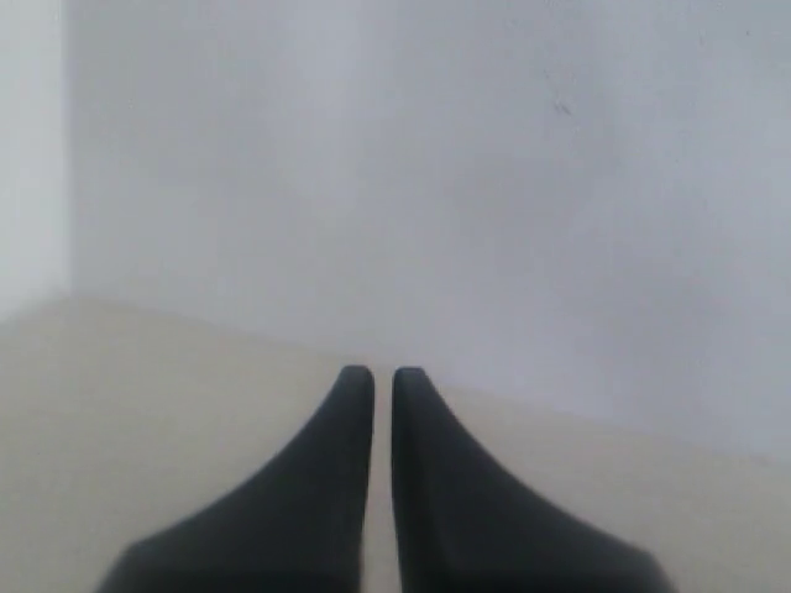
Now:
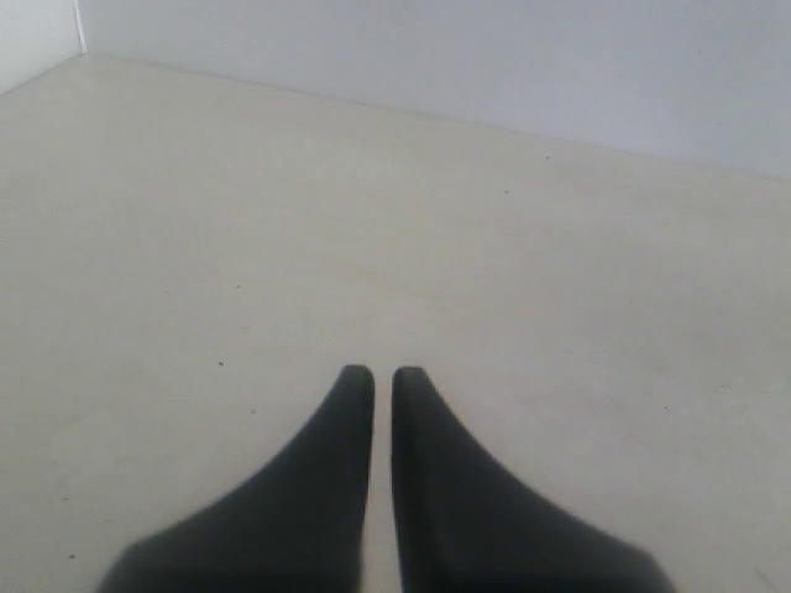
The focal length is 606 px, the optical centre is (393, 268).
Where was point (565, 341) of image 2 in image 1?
out of view
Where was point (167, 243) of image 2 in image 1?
[103, 489]
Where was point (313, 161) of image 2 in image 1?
[260, 400]
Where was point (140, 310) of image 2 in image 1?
[64, 567]
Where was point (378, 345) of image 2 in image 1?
out of view
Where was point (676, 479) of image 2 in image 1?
out of view
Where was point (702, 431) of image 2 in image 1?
out of view
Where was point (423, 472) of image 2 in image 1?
on the gripper
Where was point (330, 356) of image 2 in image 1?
out of view
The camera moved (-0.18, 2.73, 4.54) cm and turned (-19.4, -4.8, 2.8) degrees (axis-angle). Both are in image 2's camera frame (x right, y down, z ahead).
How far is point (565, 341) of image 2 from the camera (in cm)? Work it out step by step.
Same point in image 1: out of view, so can't triangulate
Depth ≈ 39.5 cm
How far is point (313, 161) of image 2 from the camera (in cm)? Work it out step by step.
Same point in image 1: (260, 400)
Lens distortion: small
With the camera's turn undone = (260, 400) rotated by (19.4, 4.8, -2.8) degrees = (316, 197)
Shift in y = 197 - 161 = 36 px
Pixels from centre = 197 - 268 = -71 px
Depth = (focal length × move down - pixels from centre × move ahead) / shift = (606 × 2.73 - (-71) × 4.54) / 36 = (1654.38 - (-322.34)) / 36 = 1976.72 / 36 = 54.9 cm
